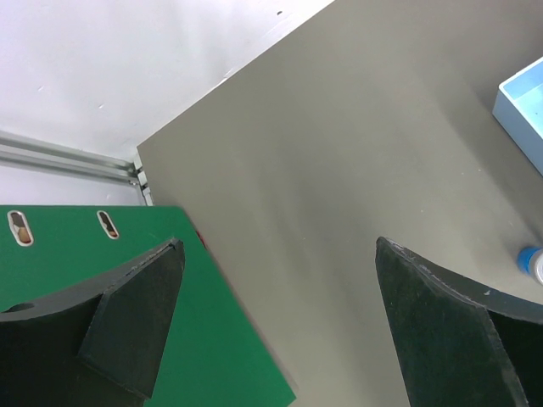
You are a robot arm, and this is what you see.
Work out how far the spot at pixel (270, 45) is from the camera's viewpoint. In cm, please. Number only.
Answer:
42.5
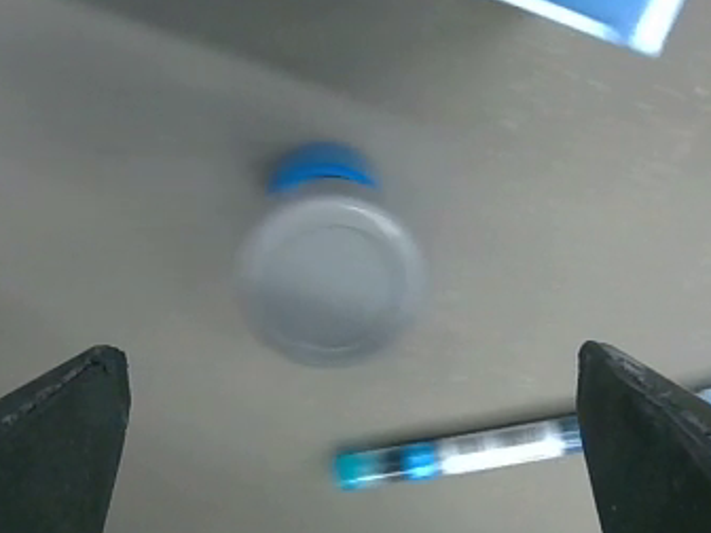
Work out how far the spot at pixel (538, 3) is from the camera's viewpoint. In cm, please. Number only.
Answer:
12.5
